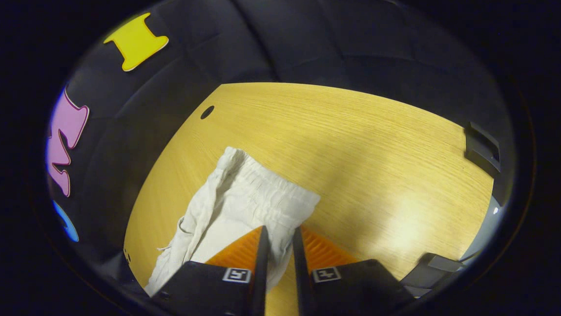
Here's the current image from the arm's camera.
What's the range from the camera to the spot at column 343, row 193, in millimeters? 159 millimeters from the camera.
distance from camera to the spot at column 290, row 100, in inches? About 11.5 inches.
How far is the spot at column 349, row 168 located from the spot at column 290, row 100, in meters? Just about 0.198 meters.
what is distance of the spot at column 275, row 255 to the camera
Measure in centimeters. 11.1 centimeters, roughly.
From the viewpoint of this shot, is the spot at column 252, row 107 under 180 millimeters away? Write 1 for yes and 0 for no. 0
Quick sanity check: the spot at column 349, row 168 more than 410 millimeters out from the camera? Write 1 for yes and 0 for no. 0
